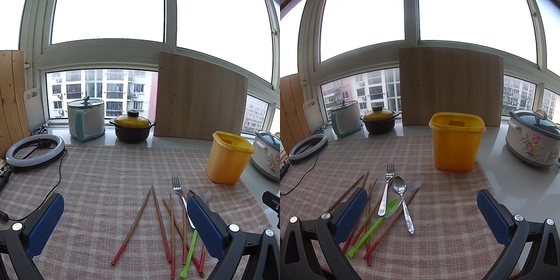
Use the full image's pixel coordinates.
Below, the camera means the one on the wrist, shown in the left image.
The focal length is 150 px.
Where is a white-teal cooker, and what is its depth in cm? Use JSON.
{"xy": [87, 120], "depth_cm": 58.2}
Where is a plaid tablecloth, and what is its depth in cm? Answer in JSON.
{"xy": [98, 183], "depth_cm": 41.0}
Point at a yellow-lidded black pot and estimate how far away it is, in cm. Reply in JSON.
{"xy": [132, 128], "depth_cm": 58.6}
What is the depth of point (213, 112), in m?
0.661
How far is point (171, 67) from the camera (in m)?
0.586
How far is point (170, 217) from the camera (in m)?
0.315
